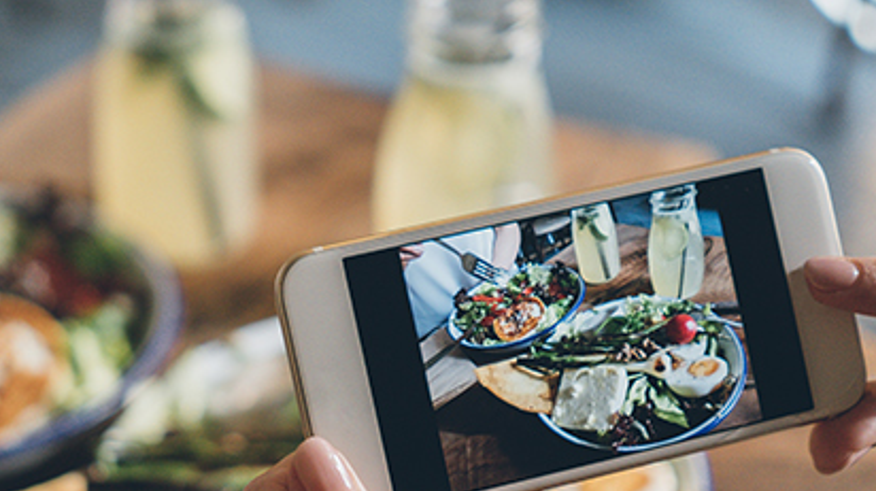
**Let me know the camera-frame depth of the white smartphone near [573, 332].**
About 37.7 cm.

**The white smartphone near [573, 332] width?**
About 7.3 cm.

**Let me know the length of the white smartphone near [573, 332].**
About 14.7 cm.

